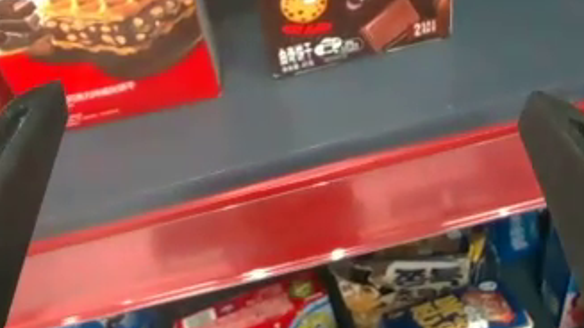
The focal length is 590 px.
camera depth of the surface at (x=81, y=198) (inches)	9.4
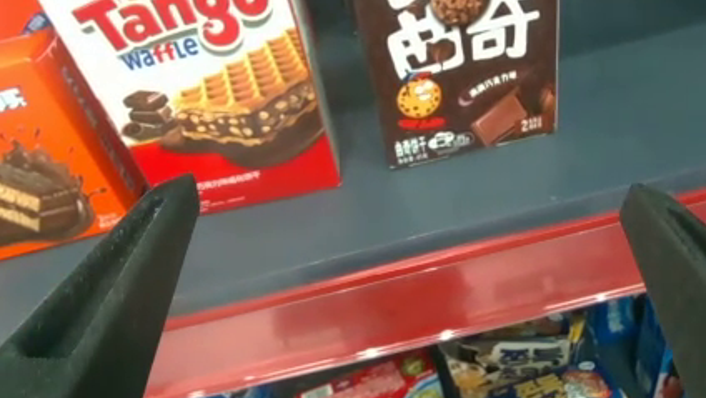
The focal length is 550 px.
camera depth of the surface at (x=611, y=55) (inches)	12.8
